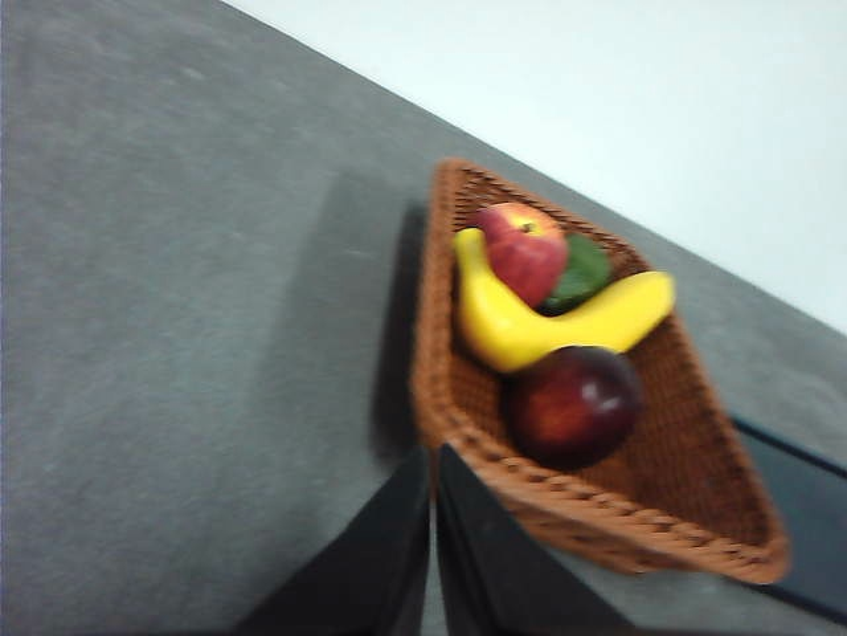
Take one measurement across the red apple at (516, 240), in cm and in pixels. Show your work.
True size ≈ 6.5 cm
Endpoints: (482, 209), (558, 280)
Size in the image = sqrt((558 - 482)^2 + (280 - 209)^2) = 104 px
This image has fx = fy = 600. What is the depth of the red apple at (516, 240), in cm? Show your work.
Distance = focal length * true size / size in the image = 600 * 6.5 / 104 = 37.5 cm
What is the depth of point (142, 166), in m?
0.358
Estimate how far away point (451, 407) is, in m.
0.237
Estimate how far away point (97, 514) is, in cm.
20.6
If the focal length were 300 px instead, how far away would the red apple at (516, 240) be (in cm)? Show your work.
Distance = focal length * true size / size in the image = 300 * 6.5 / 104 = 18.8 cm
